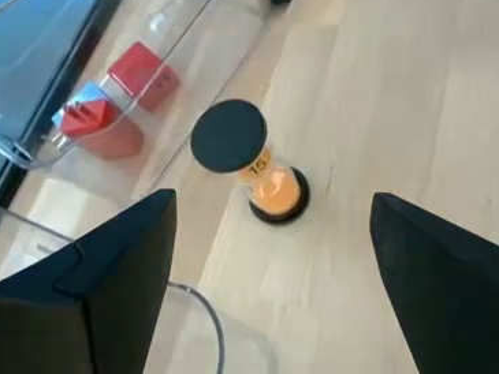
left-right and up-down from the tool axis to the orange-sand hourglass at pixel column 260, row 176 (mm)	right by 7, then down by 61
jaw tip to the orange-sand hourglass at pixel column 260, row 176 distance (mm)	158
